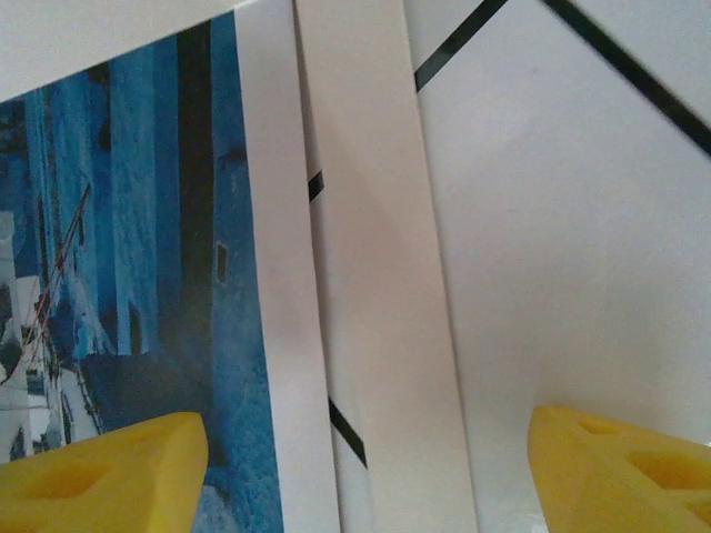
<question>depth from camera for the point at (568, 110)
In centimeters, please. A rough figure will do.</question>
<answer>9 centimeters</answer>
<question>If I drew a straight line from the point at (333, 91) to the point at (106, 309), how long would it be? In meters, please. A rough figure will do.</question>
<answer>0.10 meters</answer>
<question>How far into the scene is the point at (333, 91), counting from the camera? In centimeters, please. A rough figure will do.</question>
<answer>11 centimeters</answer>
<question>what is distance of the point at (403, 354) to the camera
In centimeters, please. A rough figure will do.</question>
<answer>10 centimeters</answer>
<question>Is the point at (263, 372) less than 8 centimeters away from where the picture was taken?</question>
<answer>No</answer>
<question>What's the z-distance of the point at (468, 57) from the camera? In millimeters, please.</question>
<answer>95 millimeters</answer>
